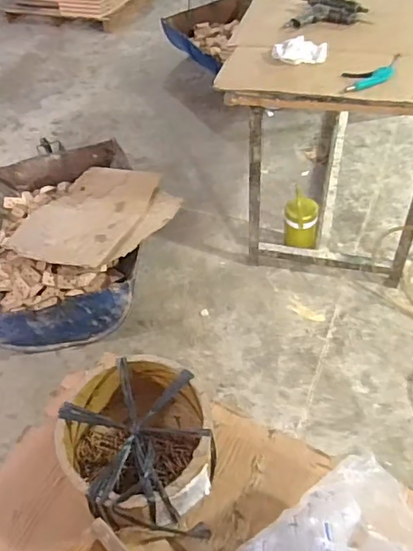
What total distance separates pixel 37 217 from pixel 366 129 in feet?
5.06

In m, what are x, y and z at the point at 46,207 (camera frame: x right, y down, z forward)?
(-0.664, -0.284, 2.062)

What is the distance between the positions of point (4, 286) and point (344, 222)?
4.294 ft

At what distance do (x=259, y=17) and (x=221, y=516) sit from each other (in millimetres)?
1574

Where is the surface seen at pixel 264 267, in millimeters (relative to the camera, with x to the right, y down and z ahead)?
(217, -34, 1989)

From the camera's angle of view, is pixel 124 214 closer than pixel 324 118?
Yes

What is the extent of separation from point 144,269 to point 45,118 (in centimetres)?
125.3

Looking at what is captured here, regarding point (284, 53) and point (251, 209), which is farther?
point (251, 209)

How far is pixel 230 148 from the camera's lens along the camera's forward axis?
92.58 inches

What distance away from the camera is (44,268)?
1.82 meters

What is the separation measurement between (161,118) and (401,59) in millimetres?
1430

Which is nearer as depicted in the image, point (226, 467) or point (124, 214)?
point (226, 467)

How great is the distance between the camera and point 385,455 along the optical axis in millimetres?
1569

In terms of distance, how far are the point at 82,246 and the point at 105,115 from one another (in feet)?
3.88

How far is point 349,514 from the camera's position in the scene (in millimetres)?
649

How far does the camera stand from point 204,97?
252.0 centimetres

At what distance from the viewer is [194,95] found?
256.0cm

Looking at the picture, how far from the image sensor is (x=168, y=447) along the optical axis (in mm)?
779

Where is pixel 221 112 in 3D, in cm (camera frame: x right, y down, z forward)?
(7.3, -79.3, 247.1)

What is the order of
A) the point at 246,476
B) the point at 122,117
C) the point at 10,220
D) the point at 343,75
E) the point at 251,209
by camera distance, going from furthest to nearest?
the point at 122,117, the point at 10,220, the point at 251,209, the point at 343,75, the point at 246,476

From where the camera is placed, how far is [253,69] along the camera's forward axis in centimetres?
148.0

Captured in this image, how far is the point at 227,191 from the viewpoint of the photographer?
2.17m

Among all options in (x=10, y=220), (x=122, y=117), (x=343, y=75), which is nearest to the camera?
(x=343, y=75)
